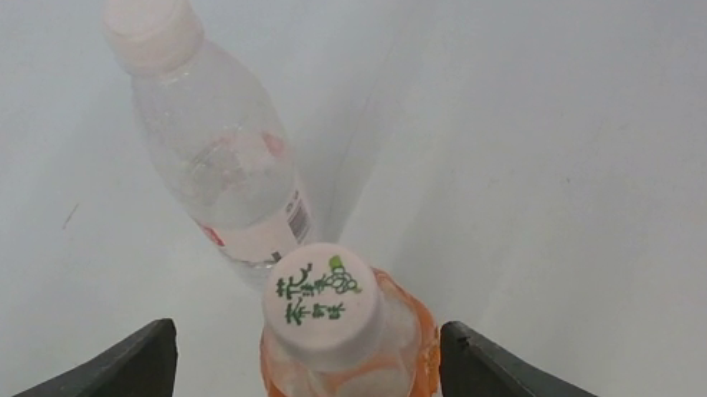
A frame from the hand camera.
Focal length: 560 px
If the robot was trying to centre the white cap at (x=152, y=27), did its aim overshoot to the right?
Yes.

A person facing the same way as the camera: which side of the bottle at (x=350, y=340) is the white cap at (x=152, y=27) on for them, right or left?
Left.

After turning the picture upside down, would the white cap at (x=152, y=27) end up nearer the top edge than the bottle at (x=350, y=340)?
No.

